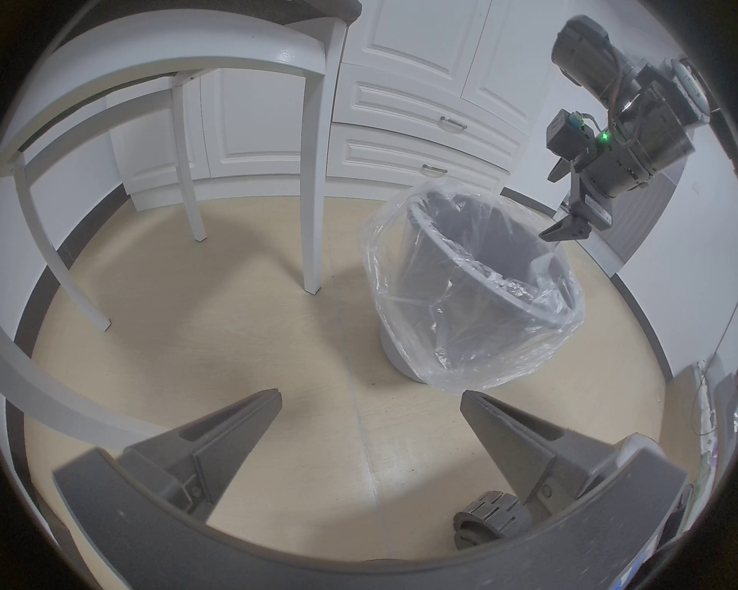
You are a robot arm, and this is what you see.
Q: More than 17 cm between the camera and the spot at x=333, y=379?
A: Yep
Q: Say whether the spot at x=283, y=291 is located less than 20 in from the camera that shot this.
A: Yep
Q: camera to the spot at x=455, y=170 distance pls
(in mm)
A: 671 mm.
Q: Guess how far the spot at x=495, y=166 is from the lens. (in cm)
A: I'd say 66.3 cm.
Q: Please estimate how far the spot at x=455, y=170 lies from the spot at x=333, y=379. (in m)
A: Around 0.837 m, point to point.
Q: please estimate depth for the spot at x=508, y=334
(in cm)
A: About 13.5 cm from the camera.
